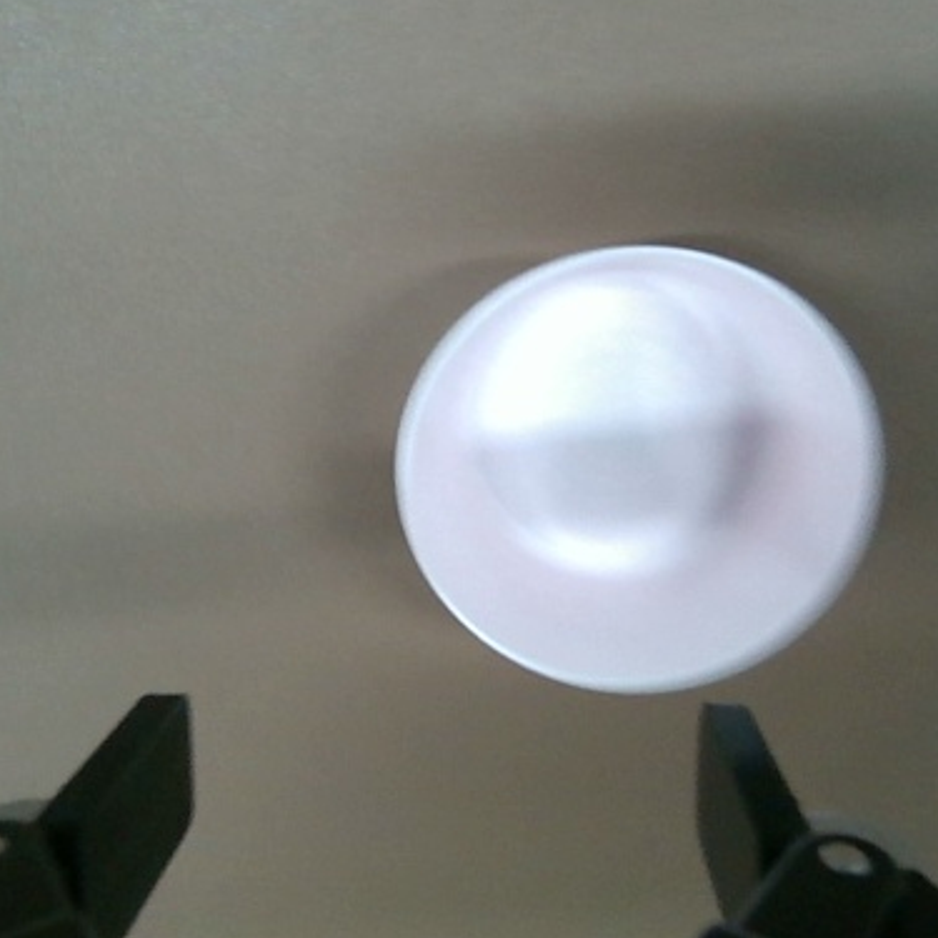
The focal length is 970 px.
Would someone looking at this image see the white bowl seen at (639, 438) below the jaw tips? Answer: Nope
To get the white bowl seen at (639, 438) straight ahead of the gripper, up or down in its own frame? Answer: Up
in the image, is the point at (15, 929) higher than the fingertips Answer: Nope
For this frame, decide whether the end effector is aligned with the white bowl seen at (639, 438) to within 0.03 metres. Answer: Nope
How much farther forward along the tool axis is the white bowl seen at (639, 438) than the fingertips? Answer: 4.7 inches
